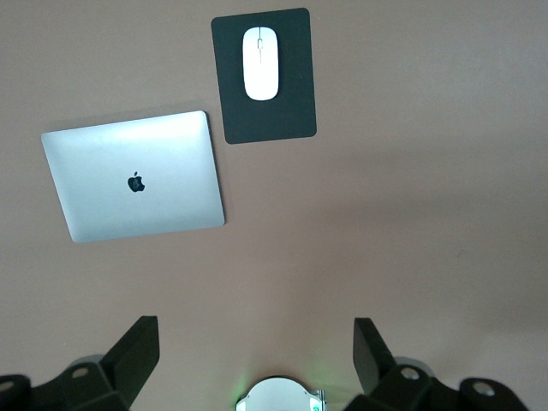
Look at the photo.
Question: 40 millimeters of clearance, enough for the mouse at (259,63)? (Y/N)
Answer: N

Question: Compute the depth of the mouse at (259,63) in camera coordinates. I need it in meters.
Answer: 0.548 meters

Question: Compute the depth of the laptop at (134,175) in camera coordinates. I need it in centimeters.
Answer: 60.8 centimeters

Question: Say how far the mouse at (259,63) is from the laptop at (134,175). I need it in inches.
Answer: 11.8 inches

